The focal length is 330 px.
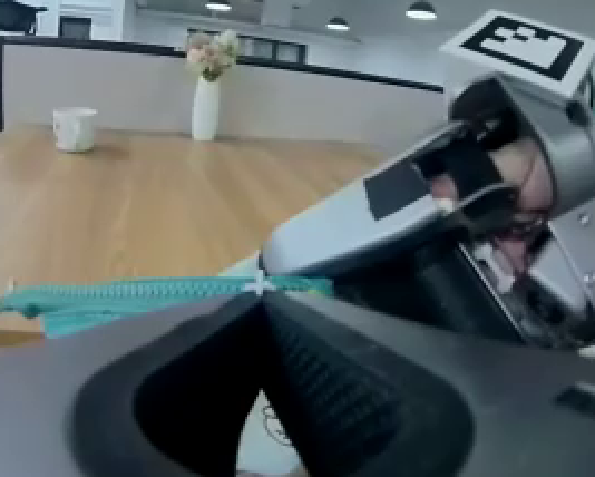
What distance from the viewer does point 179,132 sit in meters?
0.907

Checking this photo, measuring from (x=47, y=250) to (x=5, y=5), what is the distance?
1325 mm

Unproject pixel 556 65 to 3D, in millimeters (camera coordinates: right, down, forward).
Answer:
(114, -64, 114)

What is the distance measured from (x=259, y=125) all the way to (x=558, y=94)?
96.8 centimetres

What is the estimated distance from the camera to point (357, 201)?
131 mm

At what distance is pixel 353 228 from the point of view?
0.130 meters

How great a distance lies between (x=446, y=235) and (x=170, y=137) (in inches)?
33.69

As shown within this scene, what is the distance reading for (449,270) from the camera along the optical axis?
155 mm

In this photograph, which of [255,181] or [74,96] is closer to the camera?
[255,181]

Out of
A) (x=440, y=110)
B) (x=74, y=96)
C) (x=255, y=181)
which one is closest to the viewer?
(x=255, y=181)

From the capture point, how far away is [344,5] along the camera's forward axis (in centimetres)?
548.8

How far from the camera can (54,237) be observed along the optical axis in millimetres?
352

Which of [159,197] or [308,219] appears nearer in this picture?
[308,219]

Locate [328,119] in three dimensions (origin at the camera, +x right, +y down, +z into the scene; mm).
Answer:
(112, -397, 1093)

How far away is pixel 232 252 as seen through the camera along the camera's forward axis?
1.368 ft

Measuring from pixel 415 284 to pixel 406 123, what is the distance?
124.5cm

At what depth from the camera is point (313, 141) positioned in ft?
3.530

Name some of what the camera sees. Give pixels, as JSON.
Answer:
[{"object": "teal zipper", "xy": [125, 297]}]
